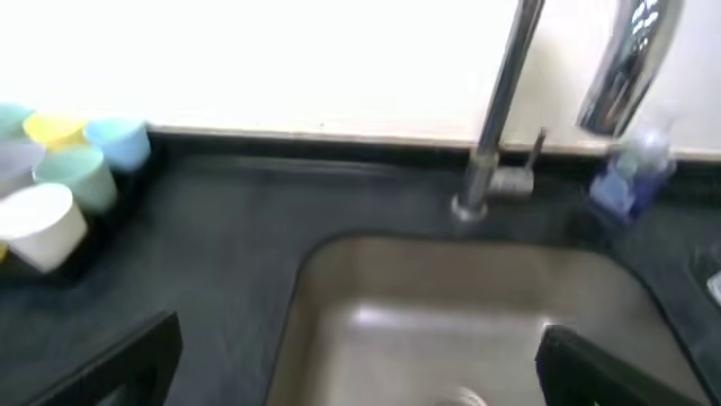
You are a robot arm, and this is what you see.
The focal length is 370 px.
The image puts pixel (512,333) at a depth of 50.1 centimeters.
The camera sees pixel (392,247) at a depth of 50.2 centimeters.
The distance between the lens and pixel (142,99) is 55.1 centimeters.
